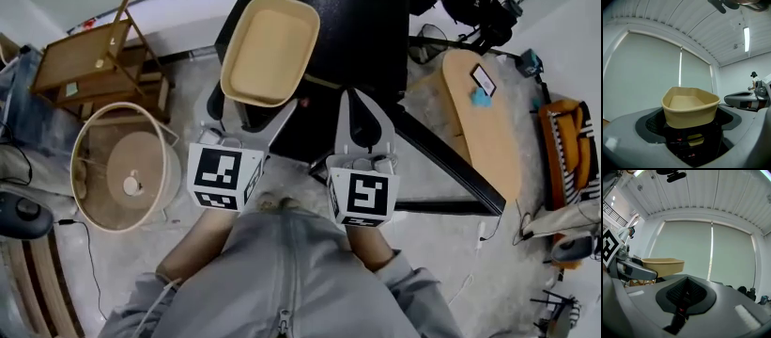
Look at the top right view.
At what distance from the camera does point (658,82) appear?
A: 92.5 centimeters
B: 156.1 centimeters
A: 92.5 centimeters
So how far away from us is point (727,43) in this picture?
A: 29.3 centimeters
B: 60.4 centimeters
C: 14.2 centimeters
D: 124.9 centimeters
D: 124.9 centimeters
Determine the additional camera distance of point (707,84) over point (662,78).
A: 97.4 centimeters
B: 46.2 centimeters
A: 97.4 centimeters
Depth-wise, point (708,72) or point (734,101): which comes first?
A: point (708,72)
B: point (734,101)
B: point (734,101)
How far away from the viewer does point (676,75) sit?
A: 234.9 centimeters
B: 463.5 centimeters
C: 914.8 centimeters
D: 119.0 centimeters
D: 119.0 centimeters
